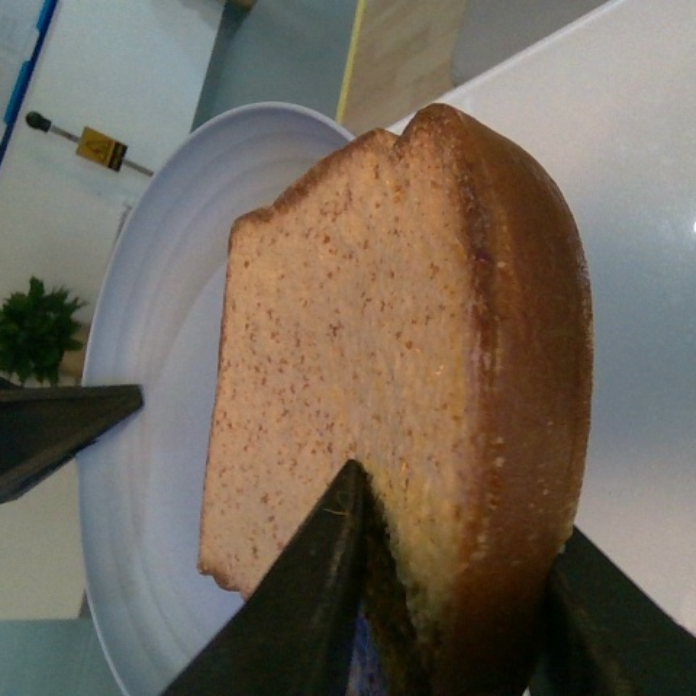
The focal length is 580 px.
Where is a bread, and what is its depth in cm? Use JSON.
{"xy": [383, 321], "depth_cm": 9.4}
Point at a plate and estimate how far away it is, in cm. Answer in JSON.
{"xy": [158, 437], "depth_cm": 24.5}
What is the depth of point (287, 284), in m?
0.14
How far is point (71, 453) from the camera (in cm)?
23.3
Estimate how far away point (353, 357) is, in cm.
10.6
